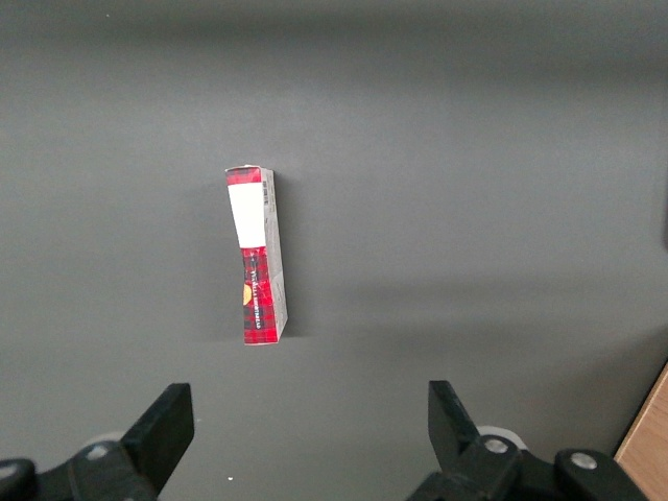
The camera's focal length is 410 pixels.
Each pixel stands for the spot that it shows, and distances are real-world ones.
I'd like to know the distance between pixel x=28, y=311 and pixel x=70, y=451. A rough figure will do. 9 in.
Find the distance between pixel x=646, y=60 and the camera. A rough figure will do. 19 in.
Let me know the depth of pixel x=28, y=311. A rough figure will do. 22 in.
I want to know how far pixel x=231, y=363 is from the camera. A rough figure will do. 22 in.
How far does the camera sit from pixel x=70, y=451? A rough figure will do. 24 in.
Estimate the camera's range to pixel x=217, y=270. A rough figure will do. 21 in.
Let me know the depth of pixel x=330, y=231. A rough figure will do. 21 in.
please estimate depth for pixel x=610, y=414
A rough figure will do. 23 in.
